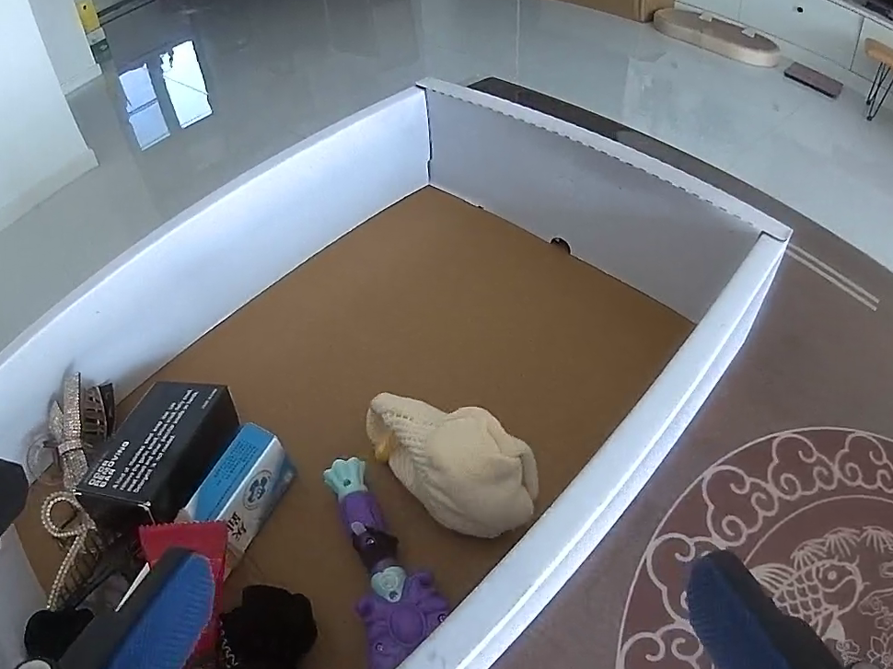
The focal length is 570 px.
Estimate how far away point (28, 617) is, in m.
0.247
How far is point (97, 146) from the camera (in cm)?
189.8
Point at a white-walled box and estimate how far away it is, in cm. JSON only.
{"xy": [667, 403], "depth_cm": 21.8}
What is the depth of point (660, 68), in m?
1.887
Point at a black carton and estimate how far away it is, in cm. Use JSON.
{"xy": [170, 444], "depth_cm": 28.7}
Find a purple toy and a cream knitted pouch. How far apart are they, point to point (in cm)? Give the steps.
Purple toy: pixel (387, 569), depth ≈ 27.3 cm
Cream knitted pouch: pixel (465, 463), depth ≈ 25.9 cm
Difference across the image ≈ 6.8 cm
Depth difference = 27.3 − 25.9 = 1.4 cm
Straight-line distance = √(difference across the image² + depth difference²) = √(6.8² + 1.4²) = 6.9 cm
